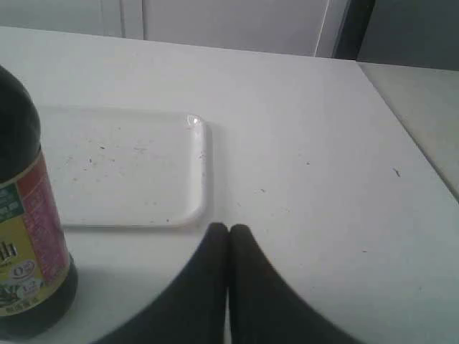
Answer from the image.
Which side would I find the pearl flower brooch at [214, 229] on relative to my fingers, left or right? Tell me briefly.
I'd need a view that shows the pearl flower brooch, and this one doesn't.

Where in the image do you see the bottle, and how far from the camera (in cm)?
[29, 216], 17.8 centimetres

